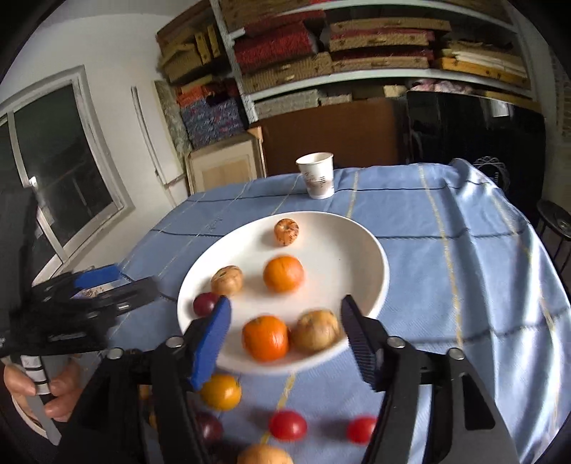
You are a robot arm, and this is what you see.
Prompt: Which edge should a side-to-side scan start from, left or right, if the tan round fruit @ (227, 282) is meant to come ahead of the paper cup?
Response: left

Prompt: With depth measured from the camera, does `depth(the paper cup) > depth(the red tomato @ (288, 425))` hold?
Response: yes

Prompt: If the camera photo were rotated 180 degrees, which side of the tan round fruit @ (227, 282) would the paper cup appear on: right or left?
Response: left

Prompt: If a point cloud filter discards everything beyond a cutoff distance, which of the paper cup or the red tomato @ (288, 425) could survive while the other is cut?
Response: the red tomato

Prompt: If the image is covered over from the top downward, is the paper cup hidden before the tan round fruit @ (227, 282)?
Response: yes

